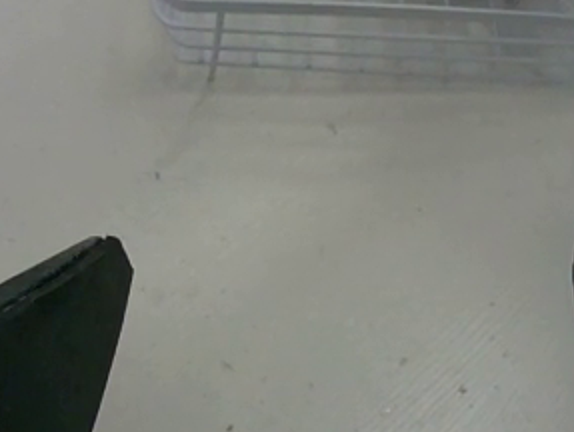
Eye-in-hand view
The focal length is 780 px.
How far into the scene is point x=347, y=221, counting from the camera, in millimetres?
433 mm
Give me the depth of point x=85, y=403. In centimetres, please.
14.1 cm
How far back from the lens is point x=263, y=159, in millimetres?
435 mm
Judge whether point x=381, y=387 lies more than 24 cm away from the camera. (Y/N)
Y
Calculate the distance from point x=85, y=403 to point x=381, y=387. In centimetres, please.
28.7 cm
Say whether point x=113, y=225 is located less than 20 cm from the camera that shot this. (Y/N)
N
